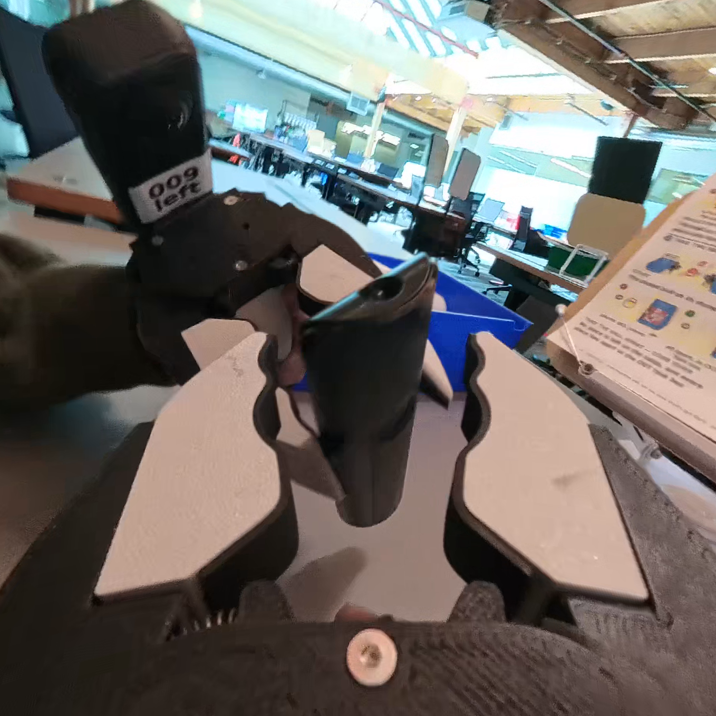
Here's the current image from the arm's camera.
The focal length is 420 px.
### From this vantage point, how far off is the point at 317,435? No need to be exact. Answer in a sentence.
Along the camera's viewing axis, the point at 317,435 is 16cm out.

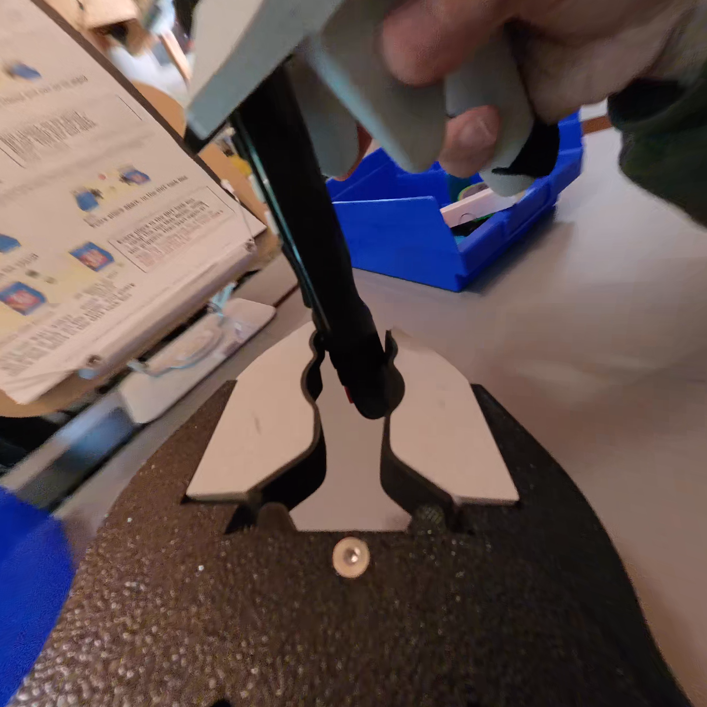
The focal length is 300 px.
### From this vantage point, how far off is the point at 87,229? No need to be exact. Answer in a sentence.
Along the camera's viewing axis, the point at 87,229 is 28cm out.

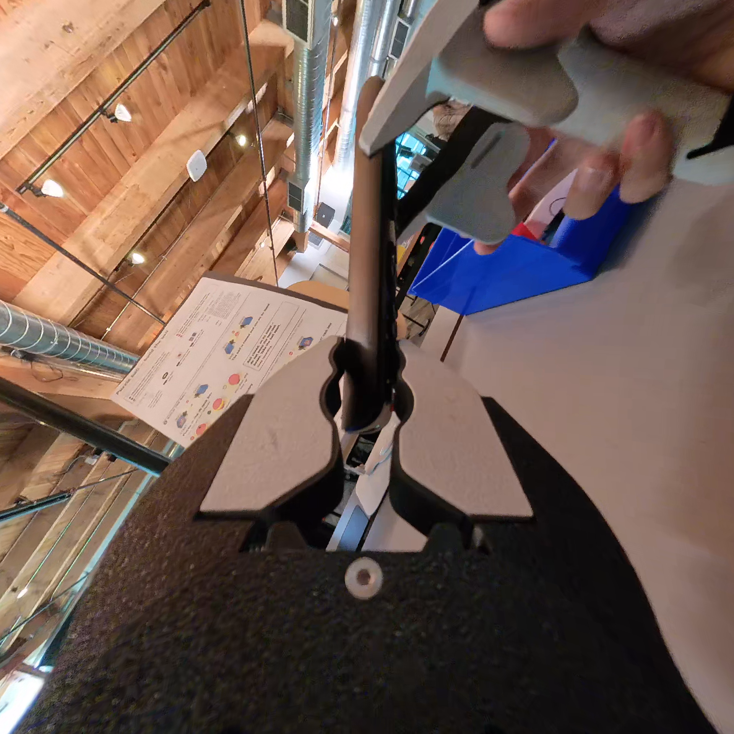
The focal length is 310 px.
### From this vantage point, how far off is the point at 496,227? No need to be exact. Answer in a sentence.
Along the camera's viewing axis, the point at 496,227 is 17cm out.

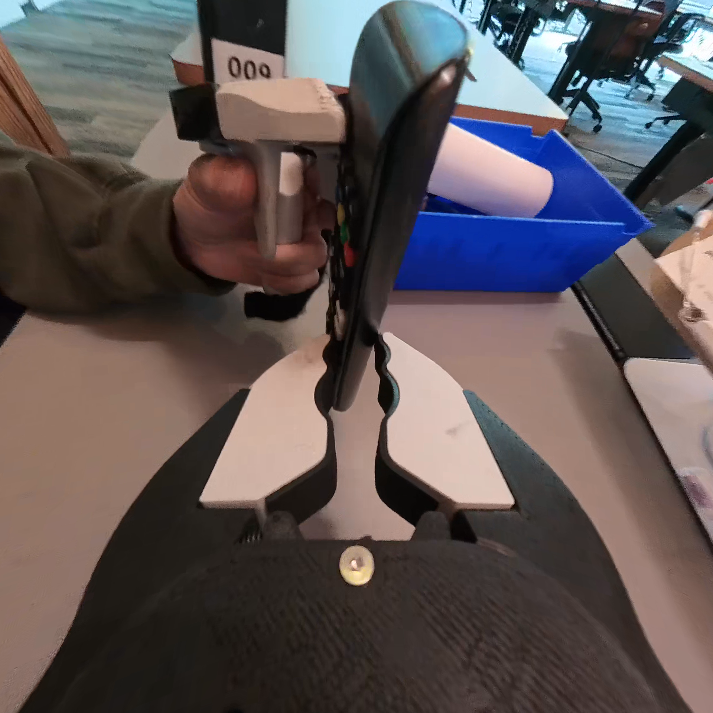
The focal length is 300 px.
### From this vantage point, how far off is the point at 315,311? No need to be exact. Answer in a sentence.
Along the camera's viewing axis, the point at 315,311 is 31cm out.

